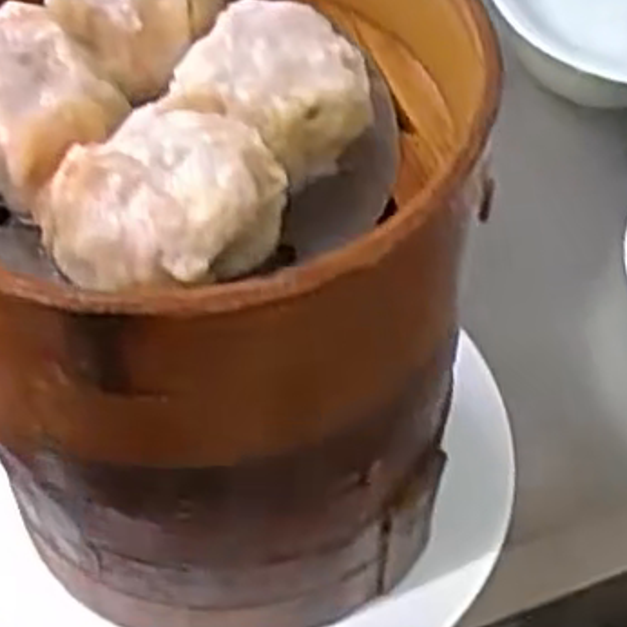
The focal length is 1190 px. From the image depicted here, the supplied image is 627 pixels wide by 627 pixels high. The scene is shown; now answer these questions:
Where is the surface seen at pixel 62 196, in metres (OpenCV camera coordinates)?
(-0.053, -0.025, 0.253)

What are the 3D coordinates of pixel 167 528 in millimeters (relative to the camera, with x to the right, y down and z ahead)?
(-39, 57, 317)

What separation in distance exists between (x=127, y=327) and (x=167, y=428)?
3.7cm

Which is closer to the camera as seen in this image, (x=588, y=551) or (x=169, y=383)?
(x=169, y=383)

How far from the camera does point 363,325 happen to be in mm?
245

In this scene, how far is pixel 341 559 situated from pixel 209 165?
0.473 ft

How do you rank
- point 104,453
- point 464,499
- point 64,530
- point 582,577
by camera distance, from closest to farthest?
point 104,453, point 64,530, point 464,499, point 582,577

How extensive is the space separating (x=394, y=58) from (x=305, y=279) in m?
0.108

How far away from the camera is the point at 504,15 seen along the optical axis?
812mm

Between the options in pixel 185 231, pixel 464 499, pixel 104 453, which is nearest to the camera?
pixel 185 231

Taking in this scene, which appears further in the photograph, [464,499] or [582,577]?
[582,577]

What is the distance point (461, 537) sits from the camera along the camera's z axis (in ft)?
1.281

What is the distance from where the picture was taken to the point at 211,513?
31.1cm

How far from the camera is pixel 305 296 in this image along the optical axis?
0.233 metres

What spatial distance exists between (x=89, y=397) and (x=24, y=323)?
25 millimetres

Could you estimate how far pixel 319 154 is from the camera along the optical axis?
11.25 inches

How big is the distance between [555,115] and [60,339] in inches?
26.27

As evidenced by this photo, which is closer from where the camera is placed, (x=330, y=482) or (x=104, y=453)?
(x=104, y=453)

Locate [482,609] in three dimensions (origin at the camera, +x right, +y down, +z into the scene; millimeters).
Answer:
(86, 151, 606)

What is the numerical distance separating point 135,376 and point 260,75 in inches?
2.92

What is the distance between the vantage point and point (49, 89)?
0.269 meters

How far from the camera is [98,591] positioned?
36.4 centimetres

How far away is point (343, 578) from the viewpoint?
1.169ft
